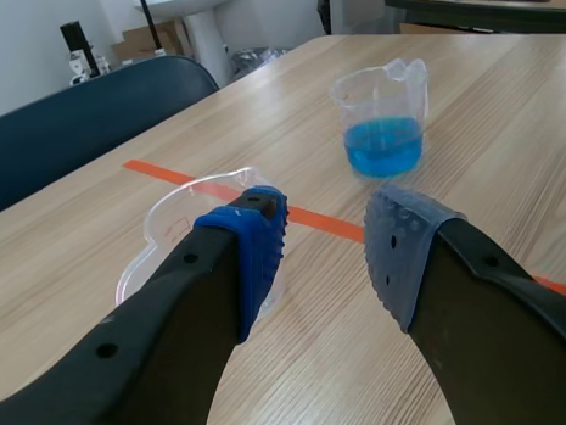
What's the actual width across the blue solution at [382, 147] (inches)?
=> About 2.9 inches, judging by the image.
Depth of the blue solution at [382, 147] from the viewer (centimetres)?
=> I'd say 45.4 centimetres.
